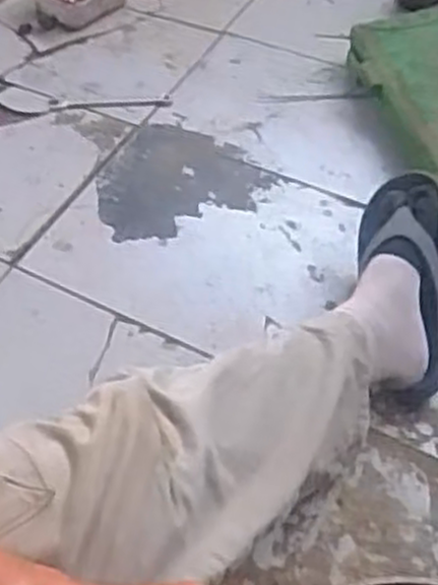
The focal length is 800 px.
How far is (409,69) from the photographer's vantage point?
3.749 ft

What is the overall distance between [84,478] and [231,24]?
991 millimetres

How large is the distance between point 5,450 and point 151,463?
10.1cm

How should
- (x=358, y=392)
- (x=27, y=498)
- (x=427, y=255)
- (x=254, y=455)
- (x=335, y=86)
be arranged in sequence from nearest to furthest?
1. (x=27, y=498)
2. (x=254, y=455)
3. (x=358, y=392)
4. (x=427, y=255)
5. (x=335, y=86)

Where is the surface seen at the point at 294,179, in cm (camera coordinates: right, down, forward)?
(10.2, -15.6, 109.7)

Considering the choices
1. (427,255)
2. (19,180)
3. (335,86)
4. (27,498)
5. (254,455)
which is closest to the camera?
(27,498)

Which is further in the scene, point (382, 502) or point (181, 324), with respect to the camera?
point (181, 324)

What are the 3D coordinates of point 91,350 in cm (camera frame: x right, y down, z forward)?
(-14.5, 6.4, 92.3)

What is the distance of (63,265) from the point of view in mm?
998

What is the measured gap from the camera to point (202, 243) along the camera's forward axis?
3.371ft

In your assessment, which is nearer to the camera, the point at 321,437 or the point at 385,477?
the point at 321,437

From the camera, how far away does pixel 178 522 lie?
550 mm

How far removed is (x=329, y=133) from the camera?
3.751 ft

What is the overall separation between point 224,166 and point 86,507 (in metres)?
0.70

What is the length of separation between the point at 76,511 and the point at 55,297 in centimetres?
50.4

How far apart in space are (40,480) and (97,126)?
75.7 cm

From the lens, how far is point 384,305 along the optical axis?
82.1 cm

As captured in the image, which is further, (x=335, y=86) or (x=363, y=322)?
(x=335, y=86)

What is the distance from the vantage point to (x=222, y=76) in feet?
4.09

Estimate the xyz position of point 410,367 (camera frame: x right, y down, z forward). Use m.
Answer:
(0.189, 0.071, 0.835)

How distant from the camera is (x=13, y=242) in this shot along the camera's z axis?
1.01m

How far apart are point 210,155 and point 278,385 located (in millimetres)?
520

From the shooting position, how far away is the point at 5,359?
35.64 inches
